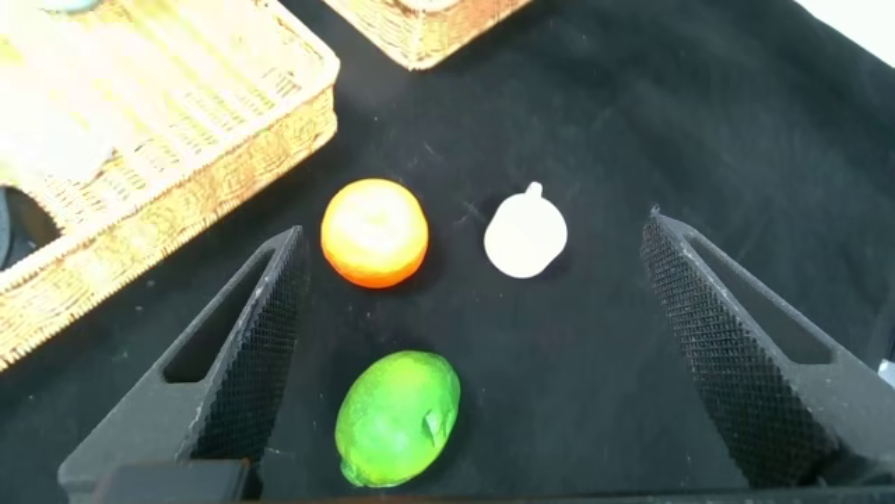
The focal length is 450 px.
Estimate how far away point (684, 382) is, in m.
0.340
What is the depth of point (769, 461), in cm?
7.6
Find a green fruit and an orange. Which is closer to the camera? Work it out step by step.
Green fruit: pixel (396, 420), depth ≈ 23.8 cm
Orange: pixel (374, 230), depth ≈ 29.1 cm
Comparison: 23.8 < 29.1
Answer: green fruit
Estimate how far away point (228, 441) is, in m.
0.077
